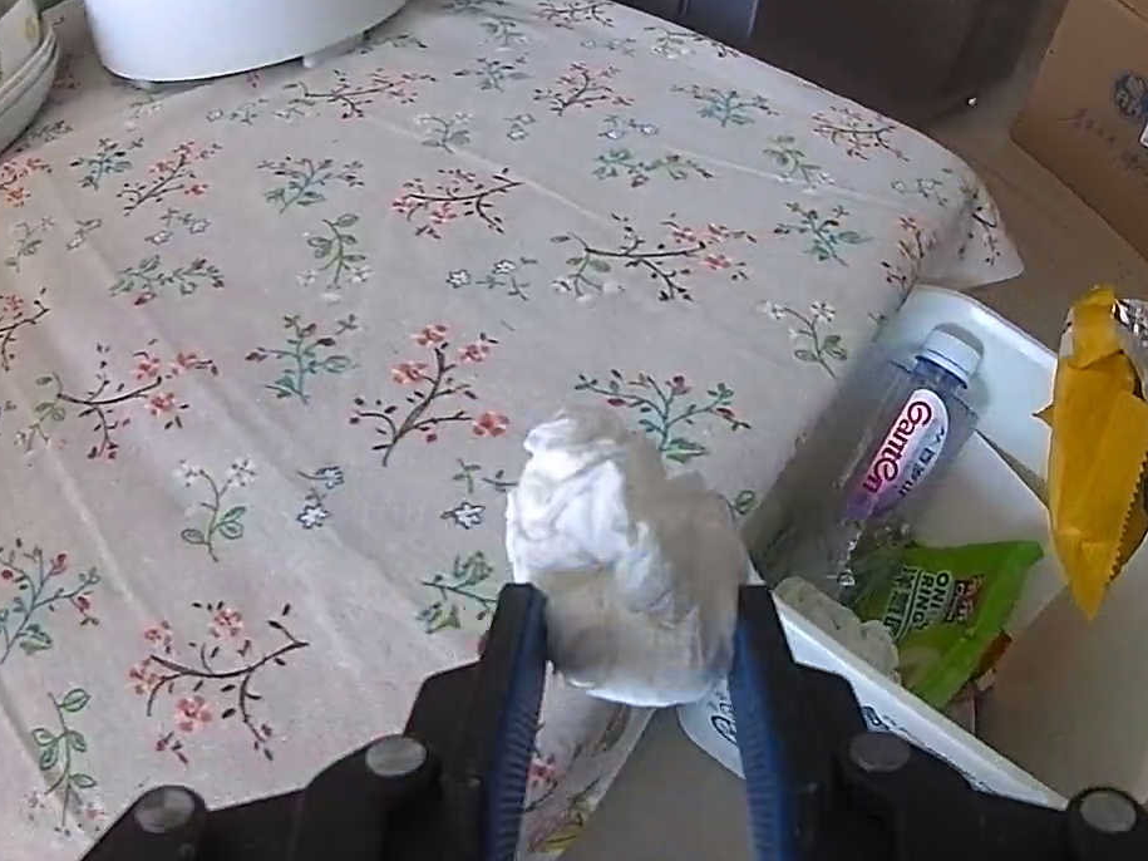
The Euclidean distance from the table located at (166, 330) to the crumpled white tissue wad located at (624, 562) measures 23.6 centimeters.
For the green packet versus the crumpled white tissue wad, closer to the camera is the crumpled white tissue wad.
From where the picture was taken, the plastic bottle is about 36.8 centimeters away.
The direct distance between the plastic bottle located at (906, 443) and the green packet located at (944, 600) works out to 9.5 centimeters.
